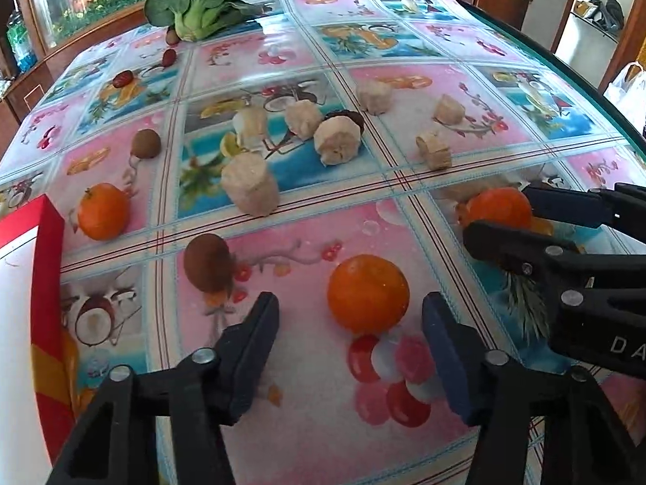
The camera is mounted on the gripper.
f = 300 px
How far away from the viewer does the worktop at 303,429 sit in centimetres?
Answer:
9.6
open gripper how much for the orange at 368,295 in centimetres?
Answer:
3.1
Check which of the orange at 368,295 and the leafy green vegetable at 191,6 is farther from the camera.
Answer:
leafy green vegetable
